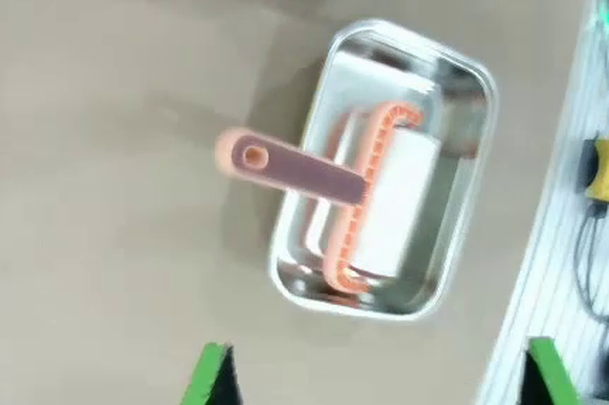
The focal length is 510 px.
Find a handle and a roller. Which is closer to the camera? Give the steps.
Handle: pixel (262, 160), depth ≈ 26.0 cm
Roller: pixel (362, 225), depth ≈ 34.3 cm
Depths: 26.0 < 34.3
Closer: handle
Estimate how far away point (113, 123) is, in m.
0.309
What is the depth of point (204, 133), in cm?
33.4
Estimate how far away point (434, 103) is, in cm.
39.4
